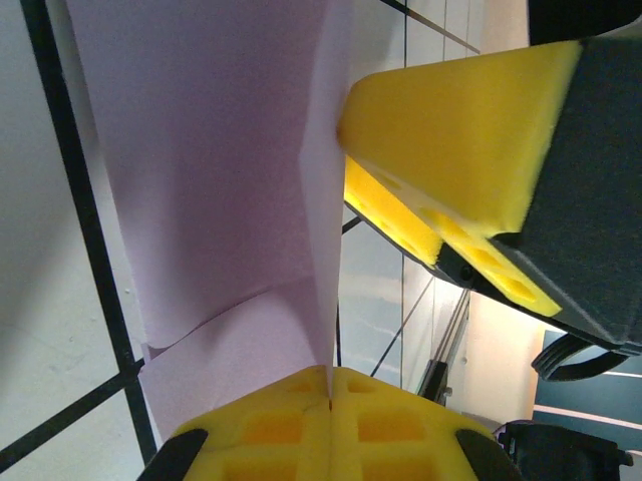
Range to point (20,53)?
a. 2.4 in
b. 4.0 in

a

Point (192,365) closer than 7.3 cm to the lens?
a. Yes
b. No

b

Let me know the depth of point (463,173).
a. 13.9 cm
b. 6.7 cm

b

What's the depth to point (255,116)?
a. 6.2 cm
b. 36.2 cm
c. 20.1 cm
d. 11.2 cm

d

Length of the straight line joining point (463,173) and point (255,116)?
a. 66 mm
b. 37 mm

a

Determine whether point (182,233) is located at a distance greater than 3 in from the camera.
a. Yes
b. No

a

